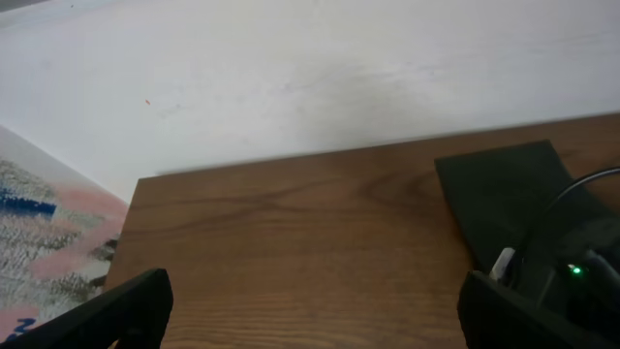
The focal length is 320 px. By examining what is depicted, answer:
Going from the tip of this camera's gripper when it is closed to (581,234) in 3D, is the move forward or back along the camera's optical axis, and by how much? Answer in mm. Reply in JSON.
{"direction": "forward", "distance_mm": 188}

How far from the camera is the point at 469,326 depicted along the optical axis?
0.089 meters

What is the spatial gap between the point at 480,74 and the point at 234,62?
419 mm

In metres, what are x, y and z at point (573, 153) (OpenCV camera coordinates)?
(0.453, -0.037, 0.538)

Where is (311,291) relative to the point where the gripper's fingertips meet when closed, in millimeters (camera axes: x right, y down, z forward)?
(0, 158, 424)

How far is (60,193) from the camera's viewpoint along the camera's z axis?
0.795 metres

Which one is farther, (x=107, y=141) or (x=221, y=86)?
(x=107, y=141)

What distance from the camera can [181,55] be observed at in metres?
0.530

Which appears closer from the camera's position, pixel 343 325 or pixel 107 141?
pixel 343 325

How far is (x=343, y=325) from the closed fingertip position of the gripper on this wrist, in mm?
436

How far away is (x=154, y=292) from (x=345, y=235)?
19.15 inches

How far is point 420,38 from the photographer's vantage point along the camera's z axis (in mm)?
488

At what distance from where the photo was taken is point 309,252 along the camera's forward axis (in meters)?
0.555

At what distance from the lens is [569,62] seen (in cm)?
50.7

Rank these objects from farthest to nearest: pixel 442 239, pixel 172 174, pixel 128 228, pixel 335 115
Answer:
pixel 172 174 → pixel 128 228 → pixel 335 115 → pixel 442 239

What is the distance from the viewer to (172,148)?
0.722 metres

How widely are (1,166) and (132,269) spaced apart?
39.4 centimetres

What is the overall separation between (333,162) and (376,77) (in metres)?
0.188

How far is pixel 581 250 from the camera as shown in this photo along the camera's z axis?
0.873 feet

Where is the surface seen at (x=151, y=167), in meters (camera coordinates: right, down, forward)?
(-0.402, -0.019, 0.785)

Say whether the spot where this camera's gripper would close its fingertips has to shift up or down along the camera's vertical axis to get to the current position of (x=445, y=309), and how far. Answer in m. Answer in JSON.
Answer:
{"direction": "down", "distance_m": 0.165}

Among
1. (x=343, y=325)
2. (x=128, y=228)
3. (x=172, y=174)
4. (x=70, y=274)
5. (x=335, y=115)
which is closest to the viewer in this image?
(x=343, y=325)

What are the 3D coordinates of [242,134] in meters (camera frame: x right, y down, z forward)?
(-0.148, -0.087, 0.673)

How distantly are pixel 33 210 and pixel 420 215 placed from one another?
868mm

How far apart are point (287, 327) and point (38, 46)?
62.6cm

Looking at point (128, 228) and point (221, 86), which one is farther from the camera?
point (128, 228)

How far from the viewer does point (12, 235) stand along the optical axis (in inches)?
27.26
